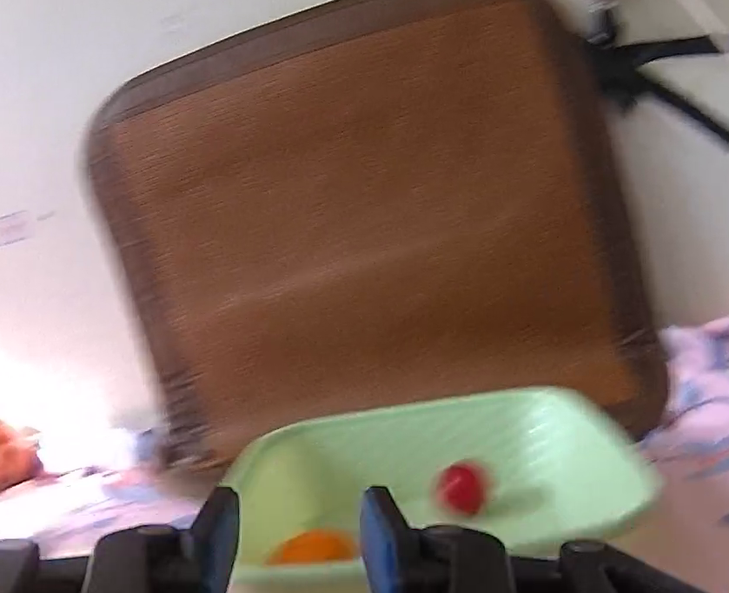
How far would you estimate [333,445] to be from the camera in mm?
361

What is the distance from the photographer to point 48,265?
0.507 m

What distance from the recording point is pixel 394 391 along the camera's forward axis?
47.1 cm

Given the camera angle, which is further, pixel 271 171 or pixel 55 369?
pixel 55 369

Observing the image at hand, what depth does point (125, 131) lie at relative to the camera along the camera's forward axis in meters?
0.469

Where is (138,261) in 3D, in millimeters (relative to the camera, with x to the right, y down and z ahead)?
(-177, -30, 489)

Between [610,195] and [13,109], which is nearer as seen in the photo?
[610,195]

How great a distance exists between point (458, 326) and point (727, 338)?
21.2 cm

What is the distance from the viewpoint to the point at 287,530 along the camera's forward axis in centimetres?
31.6

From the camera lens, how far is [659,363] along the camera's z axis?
43.7cm

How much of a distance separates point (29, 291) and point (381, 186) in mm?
315

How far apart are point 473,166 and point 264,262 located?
166 millimetres

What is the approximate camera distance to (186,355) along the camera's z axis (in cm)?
49.5

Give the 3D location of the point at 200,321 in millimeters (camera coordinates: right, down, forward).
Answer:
(-126, 18, 489)

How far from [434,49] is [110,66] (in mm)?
255

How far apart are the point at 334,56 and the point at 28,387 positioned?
1.278 ft

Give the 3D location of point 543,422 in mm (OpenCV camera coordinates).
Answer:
(98, 66, 338)

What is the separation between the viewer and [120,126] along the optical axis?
469mm

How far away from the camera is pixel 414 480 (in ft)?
1.161

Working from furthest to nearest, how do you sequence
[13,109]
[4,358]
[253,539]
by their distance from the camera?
1. [4,358]
2. [13,109]
3. [253,539]

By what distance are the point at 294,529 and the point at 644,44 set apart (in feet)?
1.373

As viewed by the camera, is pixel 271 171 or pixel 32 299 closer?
pixel 271 171

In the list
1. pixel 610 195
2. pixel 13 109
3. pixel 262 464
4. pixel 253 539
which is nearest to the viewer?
pixel 253 539
